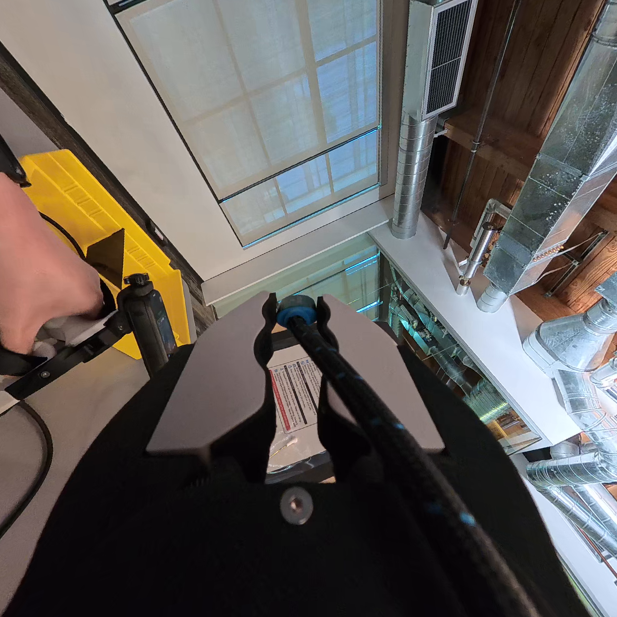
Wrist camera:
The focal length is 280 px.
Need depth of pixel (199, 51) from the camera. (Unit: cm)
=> 219
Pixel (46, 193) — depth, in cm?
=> 42
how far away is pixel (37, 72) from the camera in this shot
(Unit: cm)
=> 187
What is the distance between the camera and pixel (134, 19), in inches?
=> 76
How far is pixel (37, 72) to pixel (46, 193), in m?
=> 2.52
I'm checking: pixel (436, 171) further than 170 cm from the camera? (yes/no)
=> Yes.
